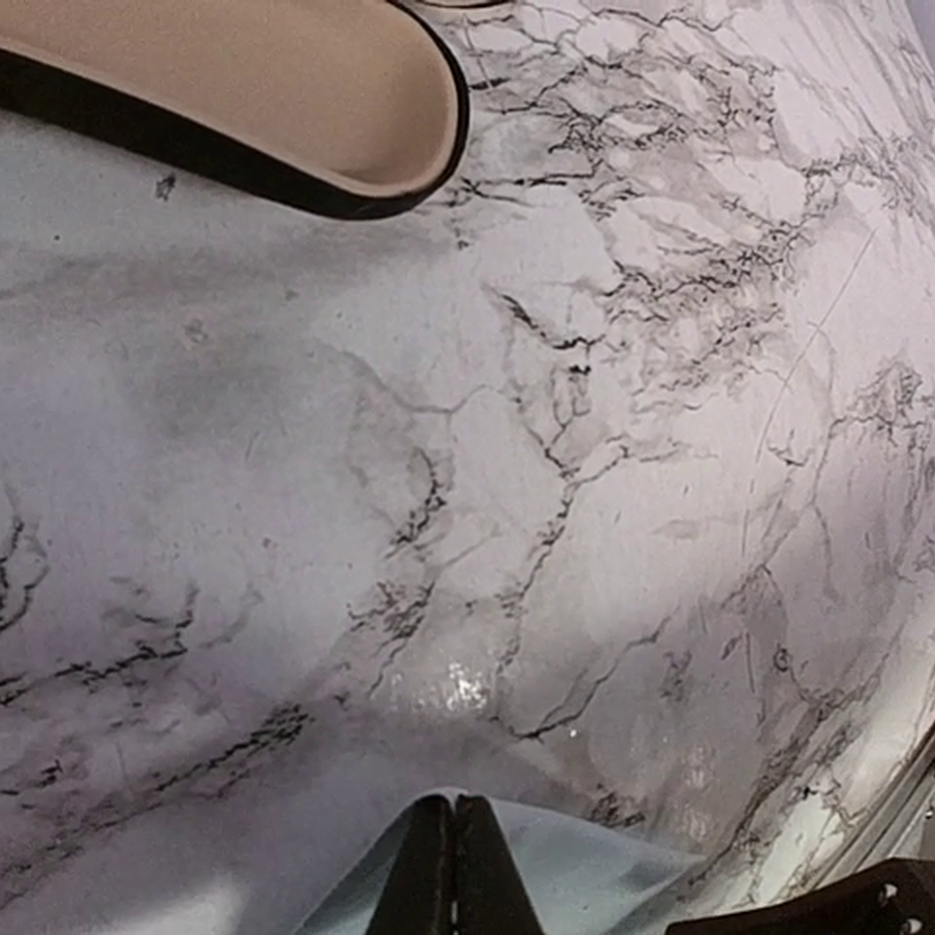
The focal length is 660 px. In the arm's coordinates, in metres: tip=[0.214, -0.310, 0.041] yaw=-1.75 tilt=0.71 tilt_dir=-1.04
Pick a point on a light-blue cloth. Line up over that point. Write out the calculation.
Light-blue cloth: at (589, 875)
Going straight down, the gripper lands at: (361, 753)
Gap right in the picture ≈ 0.061 m
Gap up in the picture ≈ -0.052 m
Picture right, in the arm's axes = (cos(yaw), sin(yaw)) = (cos(-1.75), sin(-1.75)) = (-0.178, -0.984)
Picture up, in the arm's axes = (-sin(yaw), cos(yaw)) = (0.984, -0.178)
Move = gap right · picture right + gap up · picture up = 0.061 · (-0.178, -0.984) + (-0.052) · (0.984, -0.178) = (-0.062, -0.051) m
Goal = tip + move = (0.214, -0.310) + (-0.062, -0.051) = (0.152, -0.361) m
Distance to move = √((-0.062)² + (-0.051)²) = 0.080 m
Lined up to begin with (within 0.02 m)? 0.080 ≥ 0.02, so no
